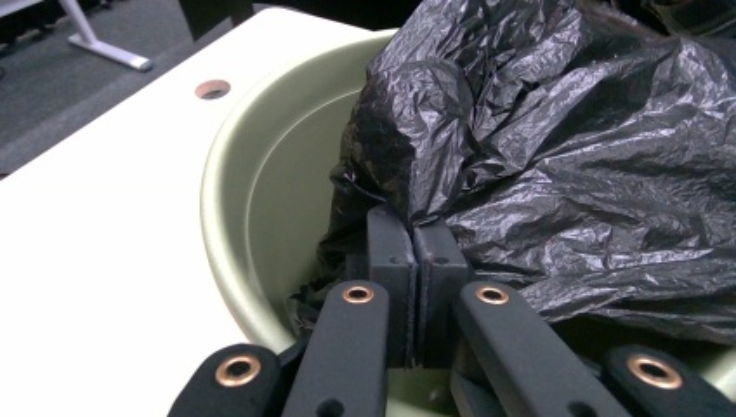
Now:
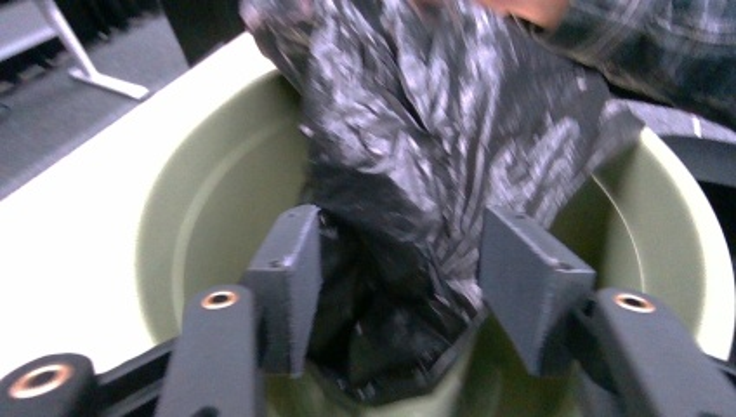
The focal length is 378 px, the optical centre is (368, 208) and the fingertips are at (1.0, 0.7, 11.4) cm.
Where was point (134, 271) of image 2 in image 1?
[221, 228]
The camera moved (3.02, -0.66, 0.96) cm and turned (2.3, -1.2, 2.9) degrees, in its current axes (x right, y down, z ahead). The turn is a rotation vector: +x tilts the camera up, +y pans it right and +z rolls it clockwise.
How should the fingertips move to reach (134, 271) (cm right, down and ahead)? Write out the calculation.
Same point in image 1: (221, 228)
Lens distortion: small
Corrected for the turn = (221, 228) rotated by (-2.3, 1.2, -2.9) degrees = (231, 250)
Shift in x = 231 - 134 = 97 px
Pixels from centre = 231 - 368 = -137 px
Depth = (focal length * move right - pixels from centre * move ahead) / shift = (378 * 3.02 - (-137) * 0.96) / 97 = (1141.56 - (-131.52)) / 97 = 1273.08 / 97 = 13.1 cm
Right of the camera = (x - centre x) * depth / focal length = (134 - 368) * 13.1 / 378 = -8.1 cm
Down from the camera = (y - centre y) * depth / focal length = (271 - 208) * 13.1 / 378 = 2.2 cm
Offset = (right, down, depth) - fingertips = (-8.1, 2.2, 13.1) - (1.0, 0.7, 11.4) = (-9.1, 1.5, 1.7) cm
Is that point where the fingertips would close? no
